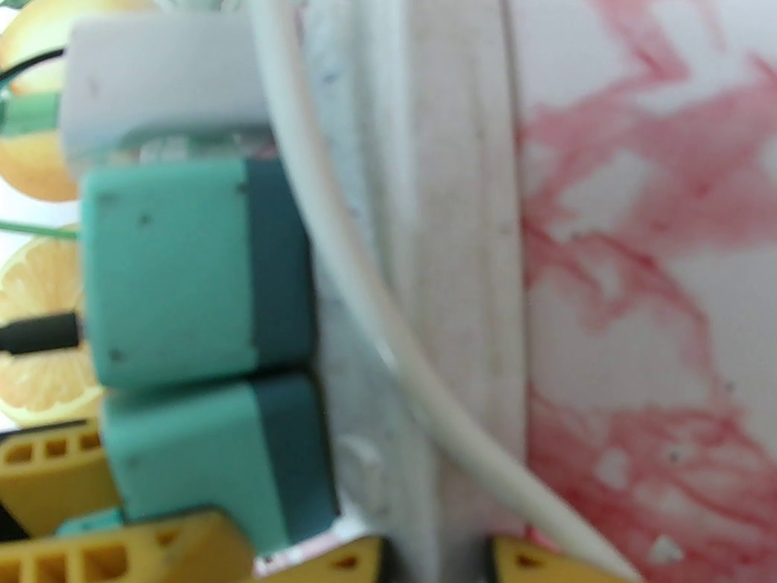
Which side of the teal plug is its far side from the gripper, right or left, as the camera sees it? left
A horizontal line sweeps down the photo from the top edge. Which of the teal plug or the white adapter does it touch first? the white adapter
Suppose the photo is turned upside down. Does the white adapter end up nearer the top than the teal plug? no
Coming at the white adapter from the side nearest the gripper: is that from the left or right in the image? right
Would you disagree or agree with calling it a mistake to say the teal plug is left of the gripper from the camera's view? disagree
